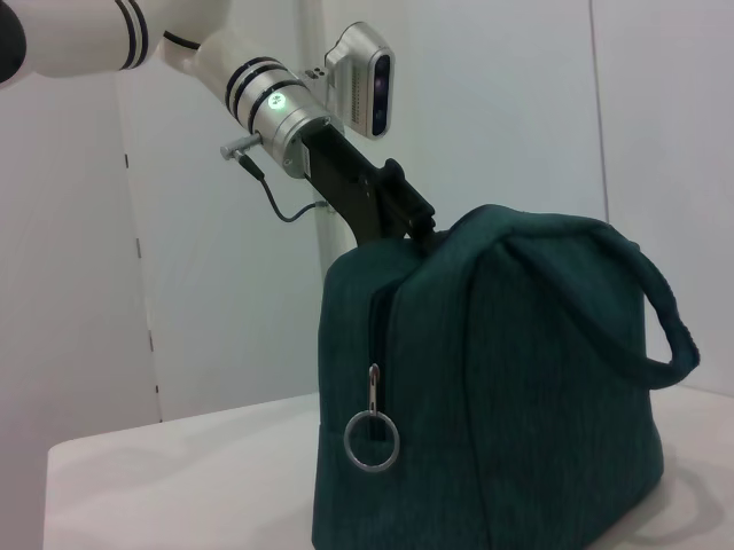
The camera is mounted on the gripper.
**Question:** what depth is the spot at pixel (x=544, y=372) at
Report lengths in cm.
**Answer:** It's roughly 37.1 centimeters from the lens.

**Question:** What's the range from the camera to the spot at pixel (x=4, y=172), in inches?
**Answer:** 49.5 inches or so.

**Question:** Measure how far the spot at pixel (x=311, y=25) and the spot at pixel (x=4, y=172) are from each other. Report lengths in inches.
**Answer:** Straight line: 24.7 inches.

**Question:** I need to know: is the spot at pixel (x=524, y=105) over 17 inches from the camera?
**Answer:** yep

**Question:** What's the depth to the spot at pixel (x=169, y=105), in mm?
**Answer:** It's 1332 millimeters away.

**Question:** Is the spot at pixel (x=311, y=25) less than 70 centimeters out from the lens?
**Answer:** nope

